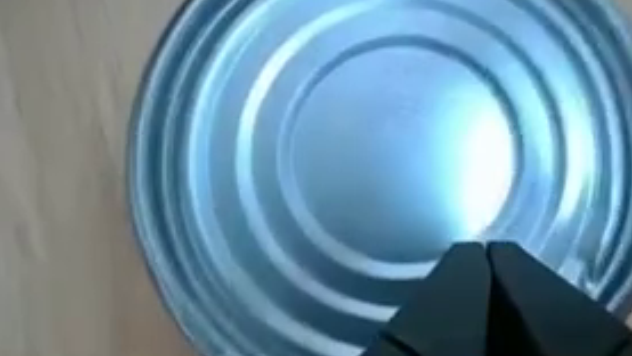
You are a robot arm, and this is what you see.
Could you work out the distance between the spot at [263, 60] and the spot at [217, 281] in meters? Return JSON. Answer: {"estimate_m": 0.033}
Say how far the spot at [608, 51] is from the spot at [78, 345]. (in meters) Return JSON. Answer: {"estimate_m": 0.106}
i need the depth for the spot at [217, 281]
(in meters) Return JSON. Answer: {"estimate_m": 0.107}
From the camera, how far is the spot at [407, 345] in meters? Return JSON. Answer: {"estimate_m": 0.072}
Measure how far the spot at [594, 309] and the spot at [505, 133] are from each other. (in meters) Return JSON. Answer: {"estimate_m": 0.034}
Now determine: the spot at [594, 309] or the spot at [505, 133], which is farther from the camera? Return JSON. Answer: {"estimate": "spot at [505, 133]"}
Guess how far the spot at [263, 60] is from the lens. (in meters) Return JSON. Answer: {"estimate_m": 0.111}
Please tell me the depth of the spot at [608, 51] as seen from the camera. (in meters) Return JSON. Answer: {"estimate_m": 0.105}
